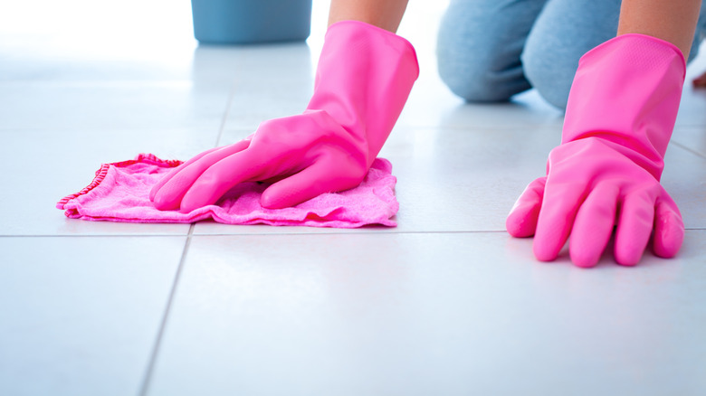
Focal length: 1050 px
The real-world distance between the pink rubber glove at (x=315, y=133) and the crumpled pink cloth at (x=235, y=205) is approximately 0.091 m.
